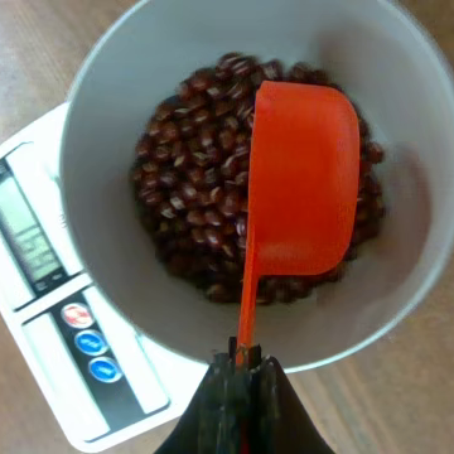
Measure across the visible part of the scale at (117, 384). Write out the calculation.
Physical size ≈ 15.2 cm
Edge pixels: (0, 146), (150, 427)
Apparent size = √((150 − 0)² + (427 − 146)²) = 319 px
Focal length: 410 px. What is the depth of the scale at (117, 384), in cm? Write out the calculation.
Distance from the camera = focal length × physical size / apparent size = 410 × 15.2 / 319 = 19.5 cm
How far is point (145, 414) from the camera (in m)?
0.19
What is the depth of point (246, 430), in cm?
6.3
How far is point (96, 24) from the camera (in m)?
0.21
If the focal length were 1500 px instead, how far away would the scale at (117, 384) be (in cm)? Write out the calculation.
Distance from the camera = focal length × physical size / apparent size = 1500 × 15.2 / 319 = 71.5 cm
